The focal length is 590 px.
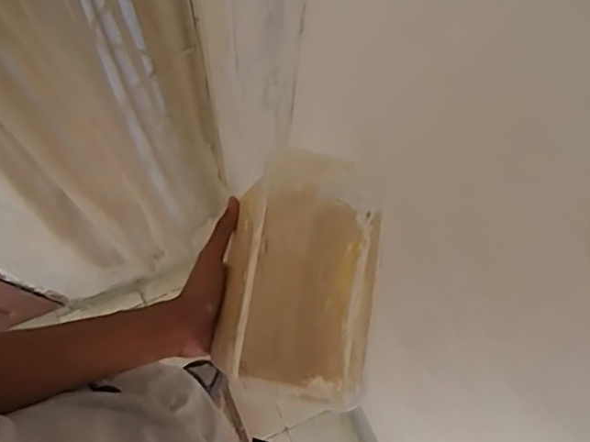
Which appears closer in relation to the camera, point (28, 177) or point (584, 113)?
point (584, 113)

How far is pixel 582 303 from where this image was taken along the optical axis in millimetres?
564

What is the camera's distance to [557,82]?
530 millimetres

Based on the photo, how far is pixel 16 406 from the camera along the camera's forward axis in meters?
0.48

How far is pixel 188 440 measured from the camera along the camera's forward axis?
500 millimetres

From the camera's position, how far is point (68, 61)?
78.7 cm

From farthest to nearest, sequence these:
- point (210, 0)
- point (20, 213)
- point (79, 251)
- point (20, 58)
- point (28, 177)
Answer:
1. point (79, 251)
2. point (20, 213)
3. point (28, 177)
4. point (210, 0)
5. point (20, 58)

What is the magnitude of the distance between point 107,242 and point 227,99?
0.52 meters

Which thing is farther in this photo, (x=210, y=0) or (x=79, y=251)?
(x=79, y=251)

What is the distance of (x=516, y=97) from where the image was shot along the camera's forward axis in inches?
21.66

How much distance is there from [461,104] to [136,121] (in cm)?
61.5

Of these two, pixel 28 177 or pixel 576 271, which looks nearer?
pixel 576 271

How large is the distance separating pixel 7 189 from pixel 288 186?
27.49 inches

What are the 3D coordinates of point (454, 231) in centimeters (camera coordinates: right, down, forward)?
(16.4, 1.1, 61.3)

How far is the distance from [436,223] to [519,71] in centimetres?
16.6

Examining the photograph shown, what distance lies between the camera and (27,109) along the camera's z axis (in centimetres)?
84.2

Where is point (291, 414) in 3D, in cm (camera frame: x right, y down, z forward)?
(-1.3, 64.6, 196.9)

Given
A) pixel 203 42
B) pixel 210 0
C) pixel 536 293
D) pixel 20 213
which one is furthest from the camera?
pixel 20 213

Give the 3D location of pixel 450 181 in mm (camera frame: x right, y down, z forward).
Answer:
(157, -40, 601)

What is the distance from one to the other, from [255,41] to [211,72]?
0.10 meters

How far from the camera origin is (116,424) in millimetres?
457

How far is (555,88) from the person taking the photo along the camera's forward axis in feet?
1.75

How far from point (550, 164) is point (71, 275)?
4.186 ft
